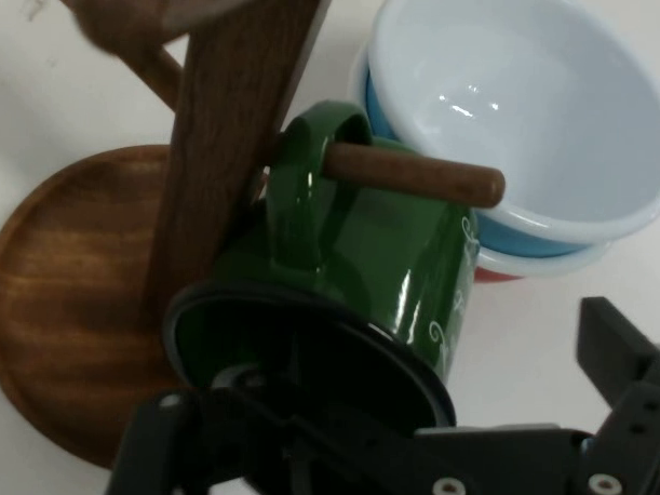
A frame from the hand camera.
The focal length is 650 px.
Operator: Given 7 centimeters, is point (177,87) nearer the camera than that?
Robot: No
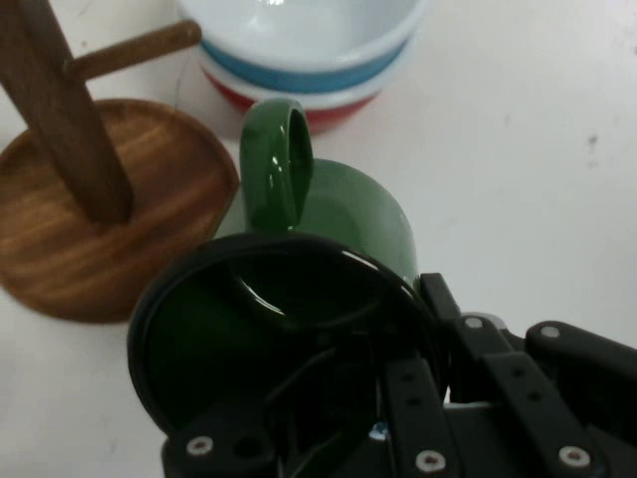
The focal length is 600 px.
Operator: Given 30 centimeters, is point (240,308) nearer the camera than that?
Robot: Yes
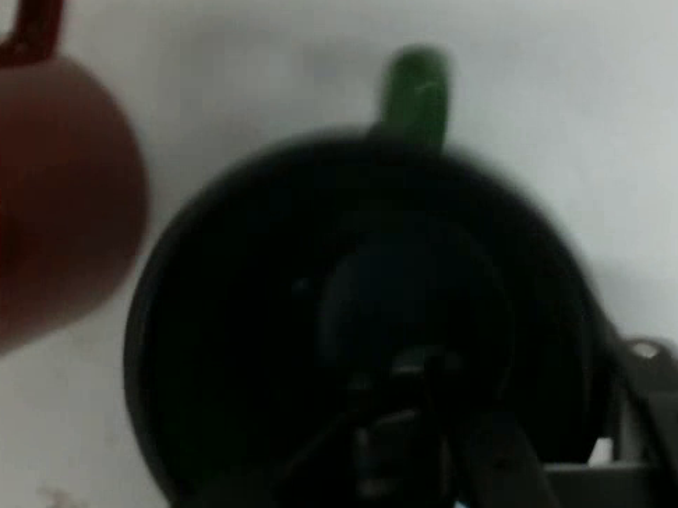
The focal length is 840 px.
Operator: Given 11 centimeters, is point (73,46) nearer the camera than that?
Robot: No
